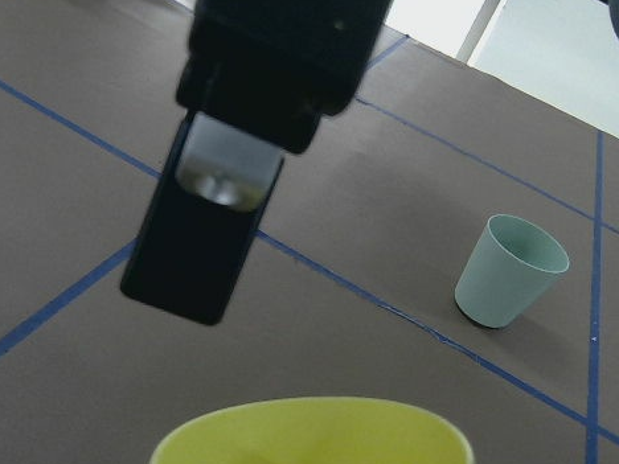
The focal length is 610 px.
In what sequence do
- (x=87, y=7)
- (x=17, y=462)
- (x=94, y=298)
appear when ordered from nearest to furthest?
(x=17, y=462)
(x=94, y=298)
(x=87, y=7)

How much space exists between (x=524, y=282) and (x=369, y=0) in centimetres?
46.5

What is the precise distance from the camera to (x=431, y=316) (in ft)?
1.847

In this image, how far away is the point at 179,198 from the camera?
14.1cm

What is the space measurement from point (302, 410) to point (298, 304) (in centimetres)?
34.9

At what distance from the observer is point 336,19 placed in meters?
0.115

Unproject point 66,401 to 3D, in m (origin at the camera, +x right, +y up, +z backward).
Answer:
(-0.150, -0.105, -0.367)

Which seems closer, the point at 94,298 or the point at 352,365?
the point at 94,298

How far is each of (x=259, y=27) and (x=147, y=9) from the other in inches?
33.79

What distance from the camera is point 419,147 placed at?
0.848 m

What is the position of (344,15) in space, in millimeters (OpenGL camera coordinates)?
(6, 40, -115)

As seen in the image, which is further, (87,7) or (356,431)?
(87,7)

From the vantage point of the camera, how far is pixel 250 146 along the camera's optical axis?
0.436 feet

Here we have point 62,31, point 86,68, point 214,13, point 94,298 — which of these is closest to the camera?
point 214,13

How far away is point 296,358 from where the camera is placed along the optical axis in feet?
1.519

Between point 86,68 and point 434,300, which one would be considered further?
point 86,68

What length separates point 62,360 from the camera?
15.27 inches

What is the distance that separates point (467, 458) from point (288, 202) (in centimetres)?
50.0

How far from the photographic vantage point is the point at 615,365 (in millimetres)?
608

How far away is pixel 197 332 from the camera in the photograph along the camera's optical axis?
0.449 metres

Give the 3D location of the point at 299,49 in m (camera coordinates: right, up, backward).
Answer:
(-0.002, 0.034, -0.115)

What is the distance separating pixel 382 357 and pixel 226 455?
1.167ft

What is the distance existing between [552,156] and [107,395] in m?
0.823
